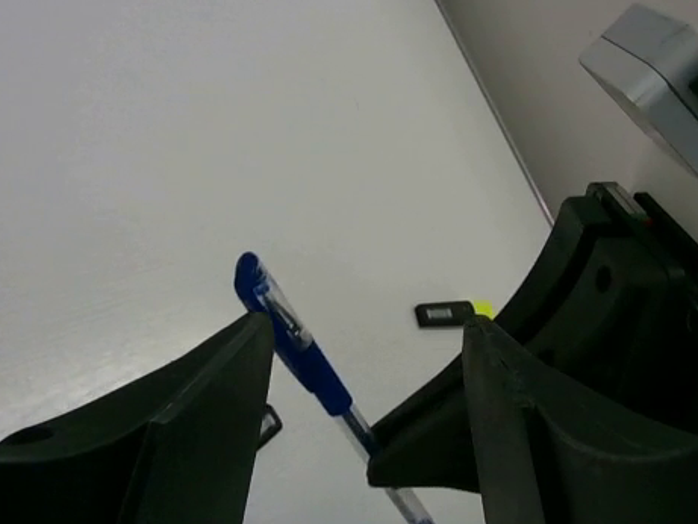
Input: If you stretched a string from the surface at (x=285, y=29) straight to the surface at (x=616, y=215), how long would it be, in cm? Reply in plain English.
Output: Going straight from the surface at (x=285, y=29) to the surface at (x=616, y=215) covers 52.7cm.
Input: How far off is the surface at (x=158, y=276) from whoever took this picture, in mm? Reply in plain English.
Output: The range from the camera to the surface at (x=158, y=276) is 442mm.
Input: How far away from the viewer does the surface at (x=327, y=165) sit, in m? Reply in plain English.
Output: From the lens, the surface at (x=327, y=165) is about 0.594m away.
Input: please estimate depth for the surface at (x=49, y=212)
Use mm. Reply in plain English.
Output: The camera is separated from the surface at (x=49, y=212) by 411mm.
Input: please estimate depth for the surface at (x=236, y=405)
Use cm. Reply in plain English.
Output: The surface at (x=236, y=405) appears at a camera distance of 12.2cm.
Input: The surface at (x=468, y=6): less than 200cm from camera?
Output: yep
